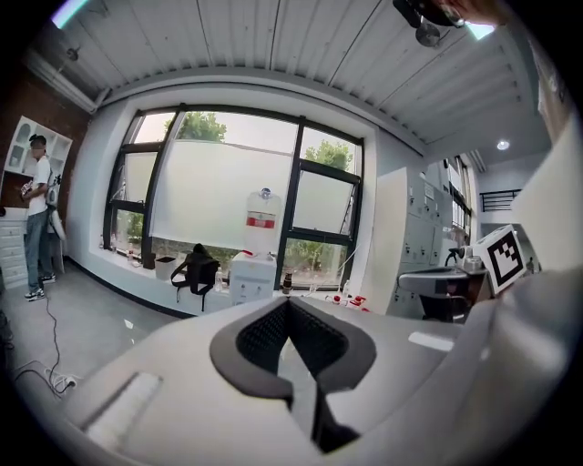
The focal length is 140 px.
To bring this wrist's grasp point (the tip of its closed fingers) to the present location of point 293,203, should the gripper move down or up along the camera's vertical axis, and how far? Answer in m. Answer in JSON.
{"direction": "up", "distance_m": 0.381}

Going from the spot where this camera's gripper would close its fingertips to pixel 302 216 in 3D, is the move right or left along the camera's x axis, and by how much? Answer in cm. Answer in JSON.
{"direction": "right", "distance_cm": 15.9}

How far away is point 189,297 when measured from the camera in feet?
3.600

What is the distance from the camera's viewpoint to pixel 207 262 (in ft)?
3.954

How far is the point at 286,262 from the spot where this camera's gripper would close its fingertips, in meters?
1.596

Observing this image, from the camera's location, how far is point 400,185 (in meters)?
1.115

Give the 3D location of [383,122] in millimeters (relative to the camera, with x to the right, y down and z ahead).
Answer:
(1333, -1544, 1397)

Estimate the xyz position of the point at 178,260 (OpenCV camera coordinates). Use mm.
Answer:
(-1350, 356, 1408)

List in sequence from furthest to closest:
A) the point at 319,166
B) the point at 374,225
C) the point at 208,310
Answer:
1. the point at 319,166
2. the point at 374,225
3. the point at 208,310

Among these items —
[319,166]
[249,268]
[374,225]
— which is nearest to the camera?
[249,268]

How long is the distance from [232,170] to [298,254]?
129.8 centimetres

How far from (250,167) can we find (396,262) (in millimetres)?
1848

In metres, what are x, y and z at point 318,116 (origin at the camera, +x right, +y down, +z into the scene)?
(0.390, -1.548, 1.493)

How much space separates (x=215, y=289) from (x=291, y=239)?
1010 mm

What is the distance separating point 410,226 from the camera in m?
1.039

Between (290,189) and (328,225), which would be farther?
(328,225)

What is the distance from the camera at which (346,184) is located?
1788 mm

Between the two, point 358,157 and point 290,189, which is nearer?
point 290,189

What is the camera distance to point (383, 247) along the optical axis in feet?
4.140

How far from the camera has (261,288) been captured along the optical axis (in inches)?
34.93

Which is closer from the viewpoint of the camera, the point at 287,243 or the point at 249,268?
the point at 249,268

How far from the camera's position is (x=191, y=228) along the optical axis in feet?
4.678

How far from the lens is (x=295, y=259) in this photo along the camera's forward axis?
1.702m

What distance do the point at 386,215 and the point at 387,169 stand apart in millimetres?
760

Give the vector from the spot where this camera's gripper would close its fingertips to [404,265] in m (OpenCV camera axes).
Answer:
(1.053, 0.256, 0.926)

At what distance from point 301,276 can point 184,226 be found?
157.4cm

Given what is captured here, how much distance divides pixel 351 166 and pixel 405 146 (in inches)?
44.41
